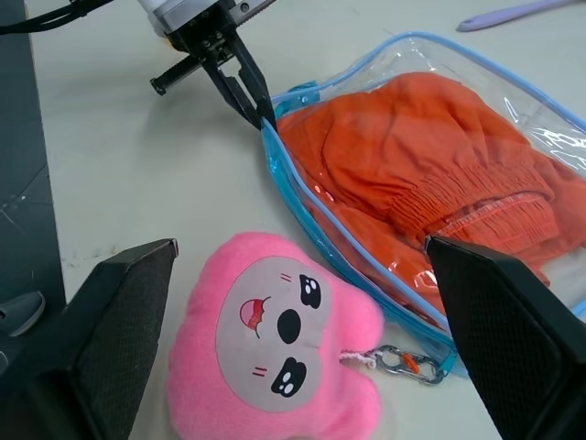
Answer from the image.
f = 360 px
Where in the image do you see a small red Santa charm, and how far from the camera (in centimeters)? Not in frame.
